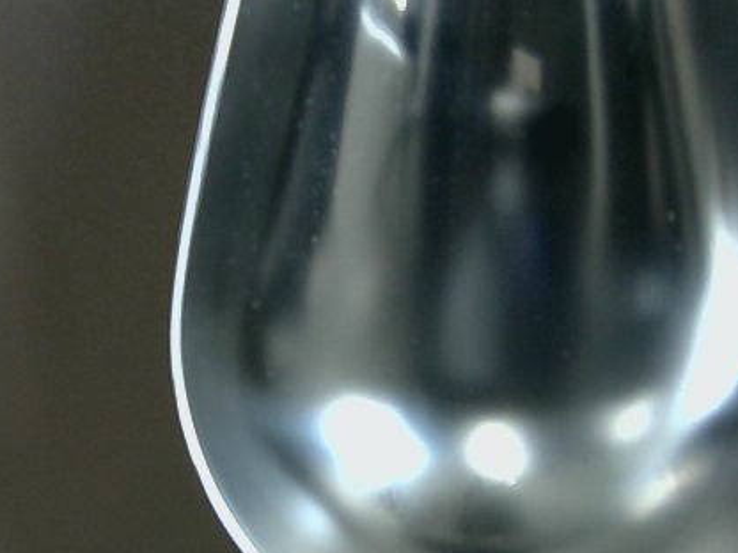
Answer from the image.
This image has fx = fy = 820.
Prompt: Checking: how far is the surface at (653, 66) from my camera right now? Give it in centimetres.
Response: 12.9

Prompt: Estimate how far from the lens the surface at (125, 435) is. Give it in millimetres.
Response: 154

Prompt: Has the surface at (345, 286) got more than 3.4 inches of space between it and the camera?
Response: yes

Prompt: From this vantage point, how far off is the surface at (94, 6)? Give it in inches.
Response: 5.6

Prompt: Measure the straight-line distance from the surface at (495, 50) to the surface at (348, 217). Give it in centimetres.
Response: 3.4

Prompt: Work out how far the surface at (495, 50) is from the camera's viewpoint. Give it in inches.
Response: 5.1

